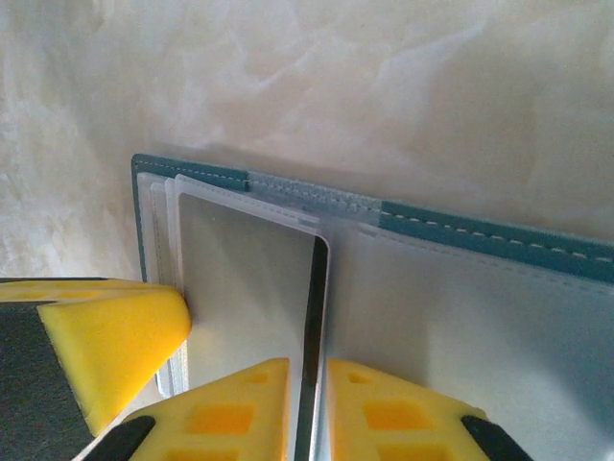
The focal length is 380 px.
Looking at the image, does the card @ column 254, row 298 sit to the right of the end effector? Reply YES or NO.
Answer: NO
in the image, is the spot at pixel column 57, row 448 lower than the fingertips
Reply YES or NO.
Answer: YES
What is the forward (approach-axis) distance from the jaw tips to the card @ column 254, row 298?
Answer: 0.023 meters
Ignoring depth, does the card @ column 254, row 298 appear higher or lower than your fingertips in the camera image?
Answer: higher
